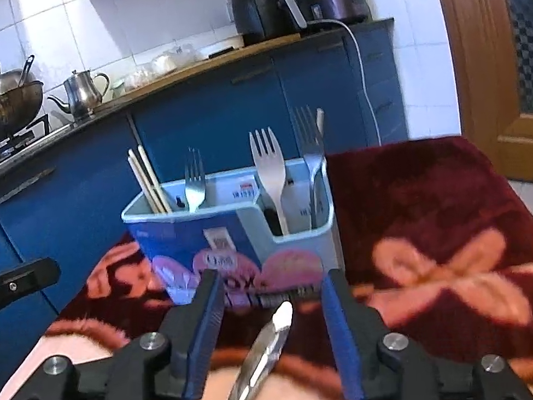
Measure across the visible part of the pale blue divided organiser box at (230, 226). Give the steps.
Real size ≈ 12.9 cm
Endpoints: (220, 172), (245, 306)
Apparent size = sqrt((245 - 220)^2 + (306 - 172)^2) = 136 px
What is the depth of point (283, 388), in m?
0.21
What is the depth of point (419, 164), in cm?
44.8
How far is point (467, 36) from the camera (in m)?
1.11
